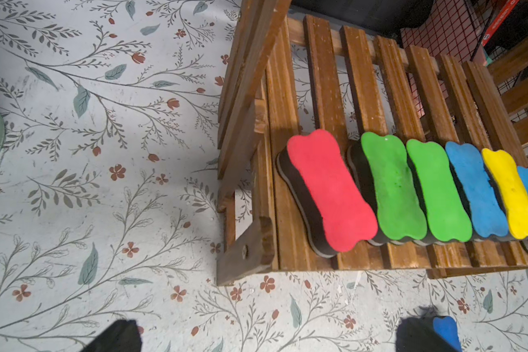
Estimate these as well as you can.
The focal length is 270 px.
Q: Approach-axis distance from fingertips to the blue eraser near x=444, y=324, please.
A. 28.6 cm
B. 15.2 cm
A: B
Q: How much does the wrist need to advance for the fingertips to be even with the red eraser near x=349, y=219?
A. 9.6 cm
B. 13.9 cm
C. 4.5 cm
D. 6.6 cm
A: D
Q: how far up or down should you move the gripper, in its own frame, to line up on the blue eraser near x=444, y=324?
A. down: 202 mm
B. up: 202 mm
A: A
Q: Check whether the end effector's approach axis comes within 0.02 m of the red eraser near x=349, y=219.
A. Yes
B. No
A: B
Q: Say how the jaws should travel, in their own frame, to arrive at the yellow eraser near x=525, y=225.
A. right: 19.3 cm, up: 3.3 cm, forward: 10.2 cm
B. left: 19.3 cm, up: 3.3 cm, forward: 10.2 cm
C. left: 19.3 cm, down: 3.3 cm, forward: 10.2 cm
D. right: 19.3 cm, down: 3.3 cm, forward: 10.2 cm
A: D
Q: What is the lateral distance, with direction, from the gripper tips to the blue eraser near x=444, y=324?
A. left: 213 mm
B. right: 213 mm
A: B
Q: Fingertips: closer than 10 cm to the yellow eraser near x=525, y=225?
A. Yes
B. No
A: B
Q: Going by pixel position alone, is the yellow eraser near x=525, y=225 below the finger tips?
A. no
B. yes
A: A
